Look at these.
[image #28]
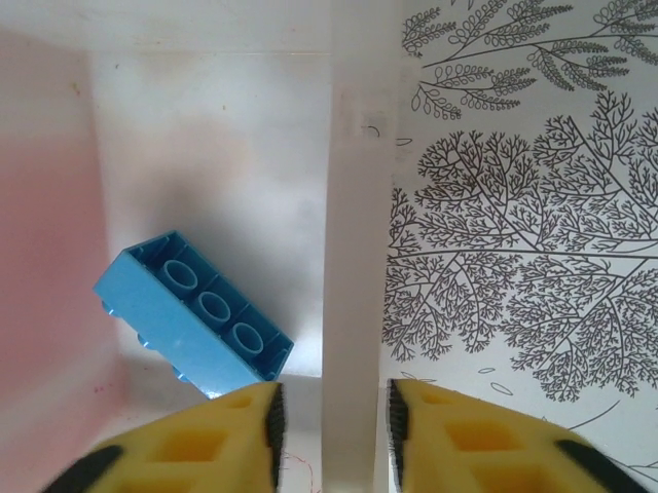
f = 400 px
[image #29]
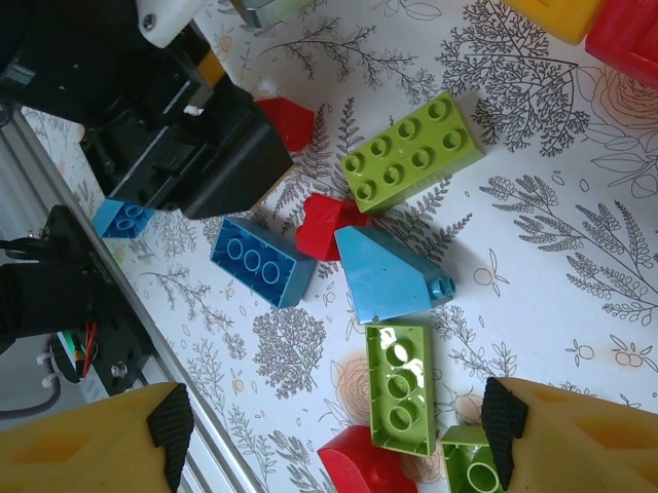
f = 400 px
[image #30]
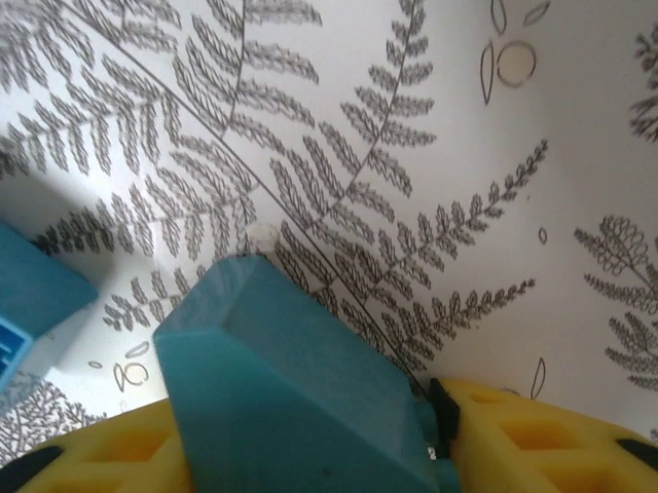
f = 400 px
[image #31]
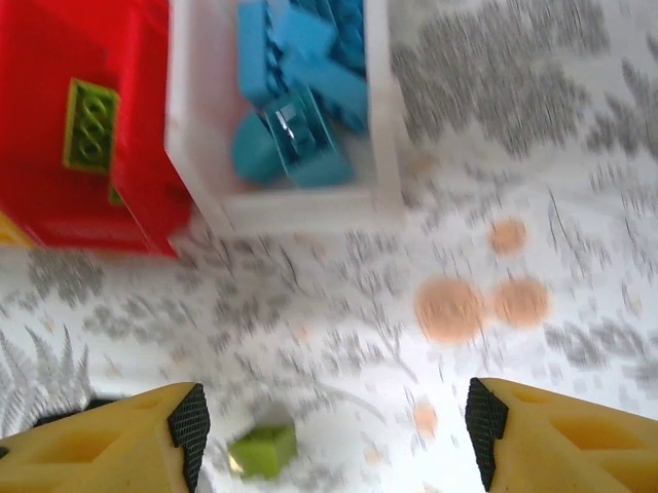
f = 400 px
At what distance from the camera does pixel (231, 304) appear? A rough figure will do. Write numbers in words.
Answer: twenty-eight centimetres
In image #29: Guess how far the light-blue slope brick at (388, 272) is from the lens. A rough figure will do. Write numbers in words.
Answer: eighteen centimetres
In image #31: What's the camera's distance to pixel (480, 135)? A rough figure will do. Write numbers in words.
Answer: twenty-four centimetres
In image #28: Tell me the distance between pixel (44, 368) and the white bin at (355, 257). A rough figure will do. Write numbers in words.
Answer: twelve centimetres
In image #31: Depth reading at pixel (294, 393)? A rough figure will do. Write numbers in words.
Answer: twenty-six centimetres
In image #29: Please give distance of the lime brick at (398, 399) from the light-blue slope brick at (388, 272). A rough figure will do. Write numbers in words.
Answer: seven centimetres
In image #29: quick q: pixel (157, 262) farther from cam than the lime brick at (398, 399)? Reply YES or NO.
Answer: YES
